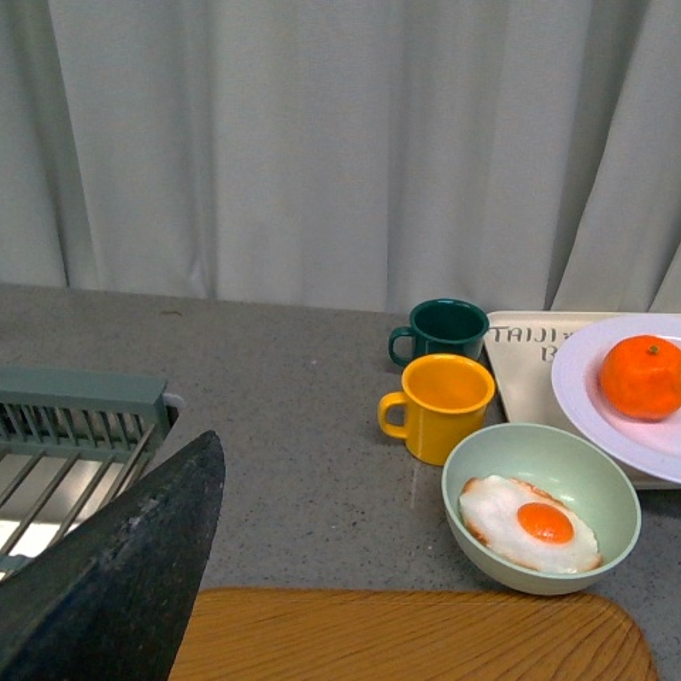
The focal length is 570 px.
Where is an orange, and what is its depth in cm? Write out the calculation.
Pixel: (646, 372)
Endpoints: (632, 416), (658, 338)
Size in the image = √((658 - 632)² + (416 - 338)²) = 82 px
Actual size ≈ 7.3 cm
Depth = focal length × actual size / size in the image = 570 × 7.3 / 82 = 50.7 cm
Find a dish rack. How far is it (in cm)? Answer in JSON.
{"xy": [50, 443], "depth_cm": 54.0}
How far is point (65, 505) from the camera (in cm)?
47.7
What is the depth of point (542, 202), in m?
0.60
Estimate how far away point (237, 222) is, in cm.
63.2
